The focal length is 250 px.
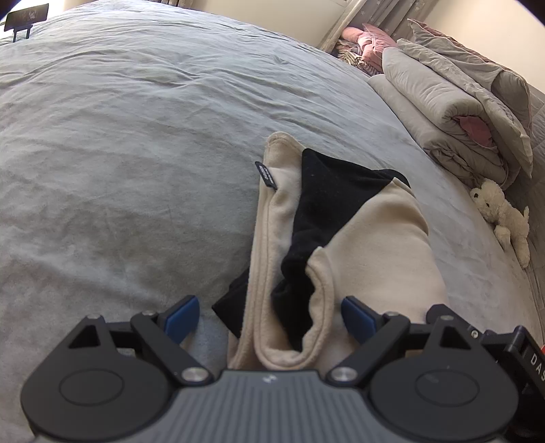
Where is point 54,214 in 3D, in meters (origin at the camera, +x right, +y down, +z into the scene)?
(-0.156, -0.018, 0.136)

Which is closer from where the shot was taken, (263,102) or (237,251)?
(237,251)

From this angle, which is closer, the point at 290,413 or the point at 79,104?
the point at 290,413

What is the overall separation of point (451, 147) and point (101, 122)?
83.9 cm

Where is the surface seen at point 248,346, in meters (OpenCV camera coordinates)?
(-0.010, 0.054, 0.122)

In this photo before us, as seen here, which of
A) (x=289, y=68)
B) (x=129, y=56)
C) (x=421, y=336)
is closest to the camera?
(x=421, y=336)

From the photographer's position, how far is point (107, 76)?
10.10 inches

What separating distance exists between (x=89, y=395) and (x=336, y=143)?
0.40 m

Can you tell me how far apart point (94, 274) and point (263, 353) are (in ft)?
0.37

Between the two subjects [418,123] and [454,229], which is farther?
[418,123]

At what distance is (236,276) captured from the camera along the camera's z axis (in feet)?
0.57

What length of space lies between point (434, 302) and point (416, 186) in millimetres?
328

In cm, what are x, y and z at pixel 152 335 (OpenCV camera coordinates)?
(-4.0, 3.3, 7.6)

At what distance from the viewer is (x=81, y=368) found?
51 millimetres

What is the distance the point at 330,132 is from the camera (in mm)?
380

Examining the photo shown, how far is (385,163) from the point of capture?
0.41m

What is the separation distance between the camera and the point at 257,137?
0.28 metres

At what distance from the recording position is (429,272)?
7.06 inches

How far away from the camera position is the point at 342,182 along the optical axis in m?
0.23

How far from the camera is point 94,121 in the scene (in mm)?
200

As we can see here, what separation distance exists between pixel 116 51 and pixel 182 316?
1.666ft

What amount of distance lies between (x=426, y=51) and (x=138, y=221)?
1124 millimetres

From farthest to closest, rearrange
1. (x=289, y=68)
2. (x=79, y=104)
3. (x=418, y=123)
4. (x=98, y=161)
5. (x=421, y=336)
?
(x=418, y=123) > (x=289, y=68) > (x=79, y=104) > (x=98, y=161) > (x=421, y=336)
